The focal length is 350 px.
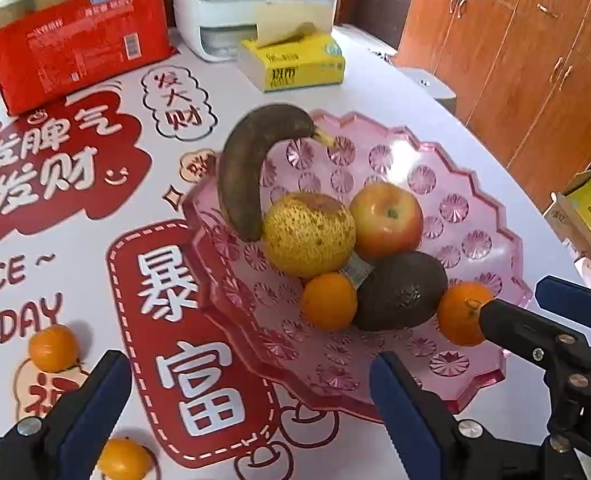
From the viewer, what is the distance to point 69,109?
40.4 cm

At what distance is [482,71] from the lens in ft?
5.05

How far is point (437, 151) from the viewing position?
1.062 ft

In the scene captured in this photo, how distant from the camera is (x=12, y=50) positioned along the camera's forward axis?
1.015 ft

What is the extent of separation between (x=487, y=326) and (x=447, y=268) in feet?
0.55

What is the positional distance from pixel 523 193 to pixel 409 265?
12.66 inches

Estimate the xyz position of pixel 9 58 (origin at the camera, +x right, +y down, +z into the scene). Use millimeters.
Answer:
(-381, -267, 314)

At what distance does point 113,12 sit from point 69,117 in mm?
174

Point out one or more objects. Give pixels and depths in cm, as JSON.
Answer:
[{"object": "yellow tissue box", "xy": [294, 63], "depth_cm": 44.2}, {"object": "brown banana", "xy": [243, 174], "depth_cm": 24.7}, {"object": "avocado", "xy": [402, 290], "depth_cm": 24.1}, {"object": "red apple", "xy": [388, 219], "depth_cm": 27.5}, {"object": "pink plastic fruit tray", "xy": [476, 219], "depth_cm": 29.8}, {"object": "yellow pear", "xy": [308, 234], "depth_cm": 24.1}]

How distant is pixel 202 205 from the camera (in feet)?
0.79

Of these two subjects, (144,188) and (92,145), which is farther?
(92,145)

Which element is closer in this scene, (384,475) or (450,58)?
(384,475)

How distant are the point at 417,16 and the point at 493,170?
188.4 cm

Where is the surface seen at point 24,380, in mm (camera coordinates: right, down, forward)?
(-209, 108, 195)

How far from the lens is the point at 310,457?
8.18 inches

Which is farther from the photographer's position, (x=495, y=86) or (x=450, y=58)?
(x=450, y=58)

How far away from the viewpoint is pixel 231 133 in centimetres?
25.4

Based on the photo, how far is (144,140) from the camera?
37.4 centimetres
